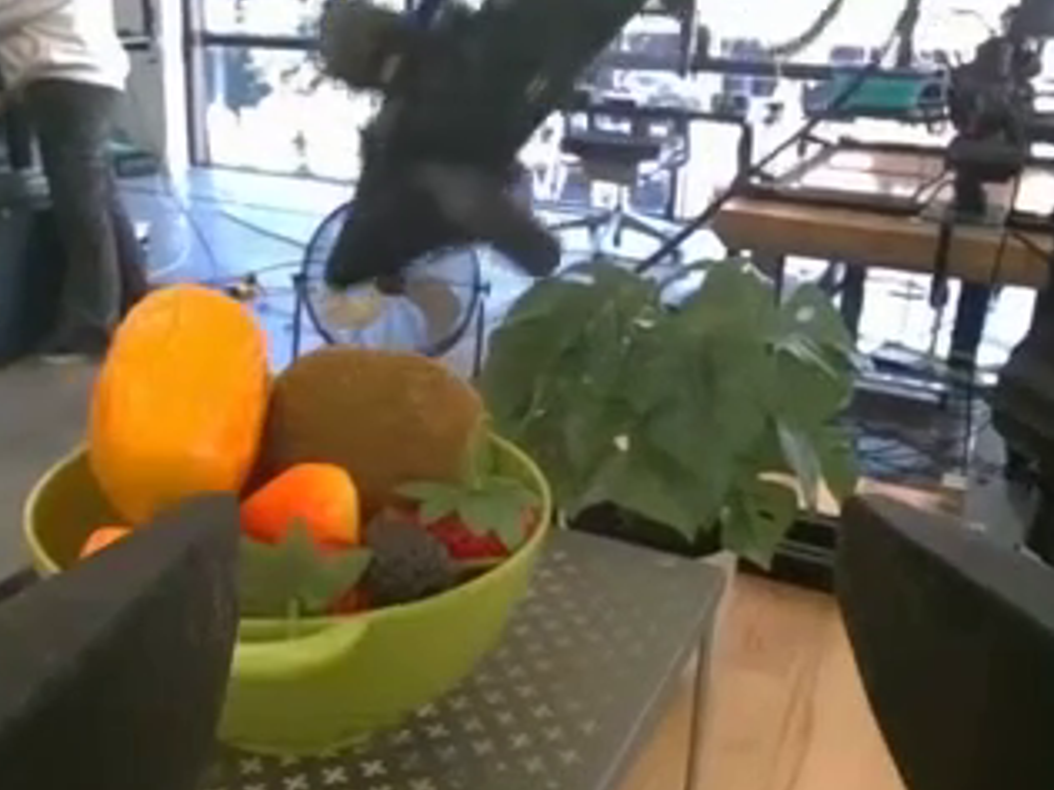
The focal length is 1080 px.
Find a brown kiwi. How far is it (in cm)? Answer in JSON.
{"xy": [375, 411], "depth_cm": 31.9}
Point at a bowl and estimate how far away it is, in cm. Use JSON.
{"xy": [338, 675], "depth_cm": 25.3}
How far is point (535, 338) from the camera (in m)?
0.504
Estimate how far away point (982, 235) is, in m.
1.693
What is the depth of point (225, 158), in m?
5.088
